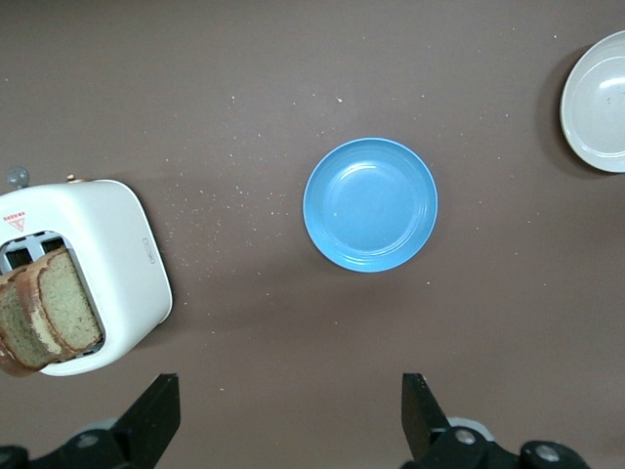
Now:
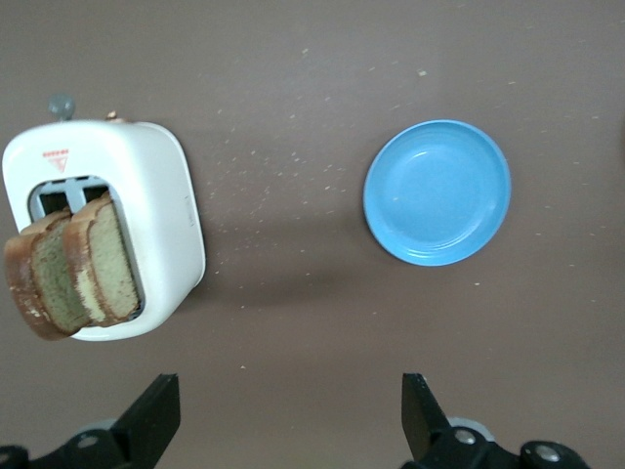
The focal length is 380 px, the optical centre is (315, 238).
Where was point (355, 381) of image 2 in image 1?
[330, 391]
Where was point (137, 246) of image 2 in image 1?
[92, 286]
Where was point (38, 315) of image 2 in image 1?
[3, 354]
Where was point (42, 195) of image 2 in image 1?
[8, 253]
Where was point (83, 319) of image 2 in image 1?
[49, 356]
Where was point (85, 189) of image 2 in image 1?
[43, 242]
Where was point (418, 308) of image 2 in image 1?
[376, 313]
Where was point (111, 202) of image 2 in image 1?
[66, 251]
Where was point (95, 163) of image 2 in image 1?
[48, 220]
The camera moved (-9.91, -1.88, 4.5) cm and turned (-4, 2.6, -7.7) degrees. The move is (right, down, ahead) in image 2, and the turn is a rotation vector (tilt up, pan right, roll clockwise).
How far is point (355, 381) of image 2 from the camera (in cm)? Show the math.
In image 1: (330, 391)
Lens distortion: small
Without the rotation = (330, 391) rotated by (4, -2.6, 7.7) degrees = (294, 361)
Disparity in x = 294 - 355 = -61 px
Pixels from centre = 294 - 315 = -21 px
Depth = (focal length * move right - pixels from centre * move ahead) / disparity = (380 * (-9.91) - (-21) * 4.5) / (-61) = (-3765.8 - (-94.5)) / (-61) = -3671.3 / (-61) = 60.2 cm
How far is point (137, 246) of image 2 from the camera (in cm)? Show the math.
In image 1: (92, 286)
Lens distortion: small
Without the rotation = (92, 286) rotated by (4, -2.6, 7.7) degrees = (66, 228)
Disparity in x = 66 - 137 = -71 px
Pixels from centre = 66 - 315 = -249 px
Depth = (focal length * move right - pixels from centre * move ahead) / disparity = (380 * (-9.91) - (-249) * 4.5) / (-71) = (-3765.8 - (-1120.5)) / (-71) = -2645.3 / (-71) = 37.3 cm
